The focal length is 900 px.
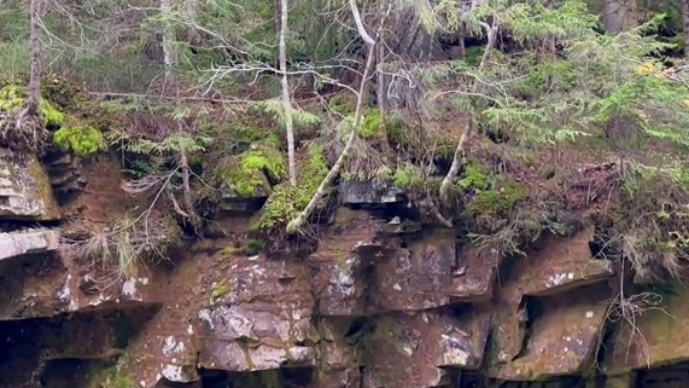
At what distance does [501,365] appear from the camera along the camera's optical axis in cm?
1148

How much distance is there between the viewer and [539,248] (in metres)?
11.5

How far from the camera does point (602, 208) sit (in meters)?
11.2

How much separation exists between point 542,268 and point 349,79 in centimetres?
408

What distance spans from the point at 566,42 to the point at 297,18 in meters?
4.29

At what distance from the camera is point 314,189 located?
37.5 ft

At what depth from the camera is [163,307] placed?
11454 millimetres

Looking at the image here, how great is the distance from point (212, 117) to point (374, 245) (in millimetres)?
2814

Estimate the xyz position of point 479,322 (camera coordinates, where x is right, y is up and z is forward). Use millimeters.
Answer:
(1755, -1659, 11624)

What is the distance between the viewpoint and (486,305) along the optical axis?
11645 millimetres

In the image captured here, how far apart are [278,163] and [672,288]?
5.32 m

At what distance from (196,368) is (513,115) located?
16.1 feet

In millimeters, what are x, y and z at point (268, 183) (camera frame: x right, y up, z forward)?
(-978, 136, 11741)

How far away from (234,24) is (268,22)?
697 mm

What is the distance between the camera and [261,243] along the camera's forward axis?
1151 cm

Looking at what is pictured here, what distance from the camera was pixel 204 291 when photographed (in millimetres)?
11362

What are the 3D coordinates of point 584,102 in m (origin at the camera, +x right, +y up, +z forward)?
(2.71, 1.03, 10.16)

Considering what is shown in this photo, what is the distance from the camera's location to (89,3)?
1234 centimetres
